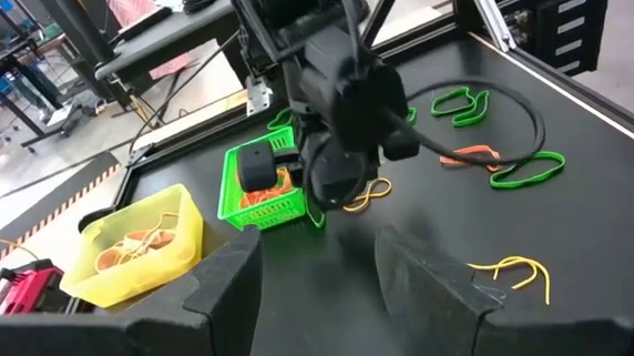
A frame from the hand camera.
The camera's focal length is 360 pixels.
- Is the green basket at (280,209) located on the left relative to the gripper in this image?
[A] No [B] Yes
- B
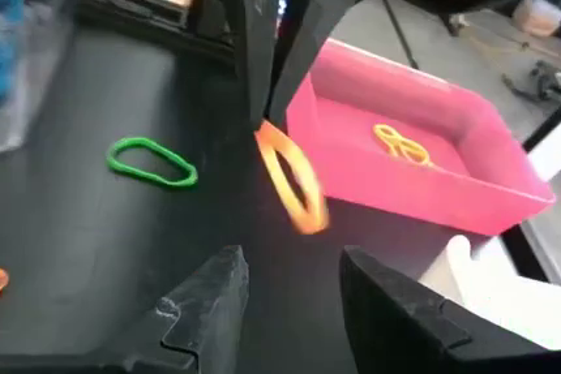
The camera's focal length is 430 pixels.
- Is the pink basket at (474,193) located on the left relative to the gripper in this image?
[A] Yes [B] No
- B
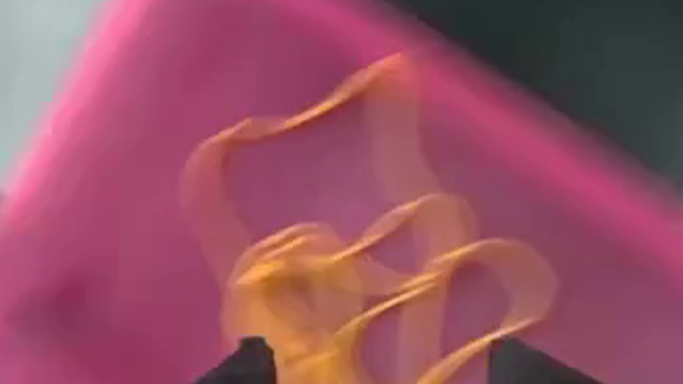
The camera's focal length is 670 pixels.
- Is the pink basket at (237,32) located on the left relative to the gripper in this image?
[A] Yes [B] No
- A
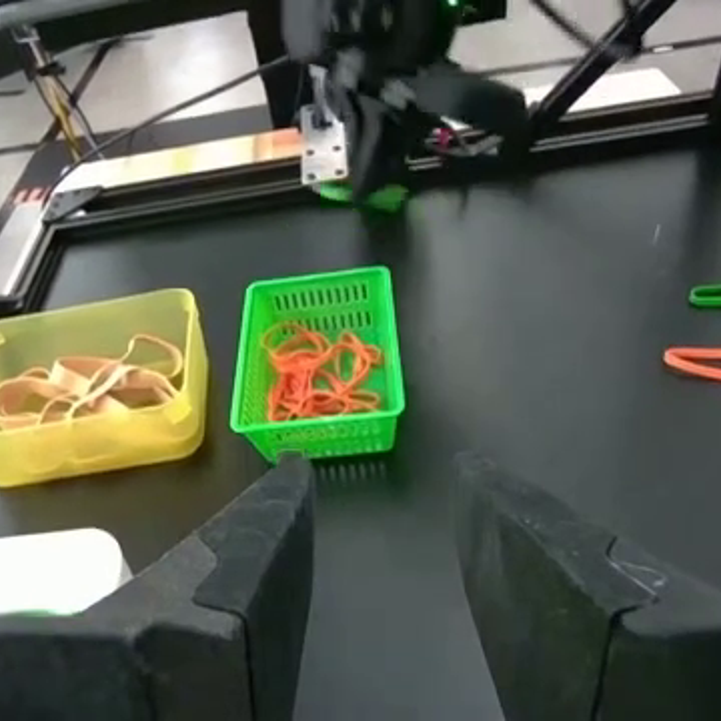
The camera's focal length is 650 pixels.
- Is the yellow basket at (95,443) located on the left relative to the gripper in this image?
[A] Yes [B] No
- A
